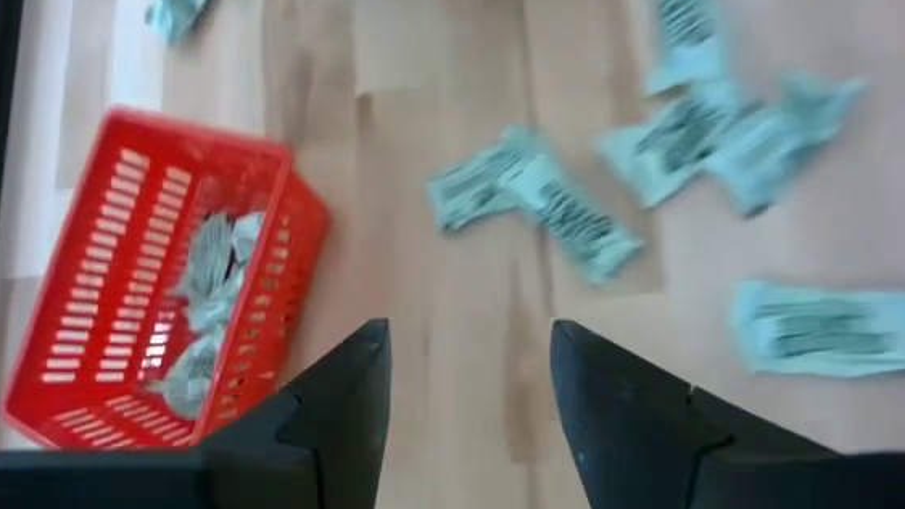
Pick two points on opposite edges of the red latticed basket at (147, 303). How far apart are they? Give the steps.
Real size ≈ 11.5 cm
Edge pixels: (54, 259), (290, 339)
Size in the image = √((290 - 54)² + (339 - 259)²) = 249 px
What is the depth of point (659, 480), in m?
0.066
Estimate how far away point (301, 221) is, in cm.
22.7
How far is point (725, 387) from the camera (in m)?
0.186
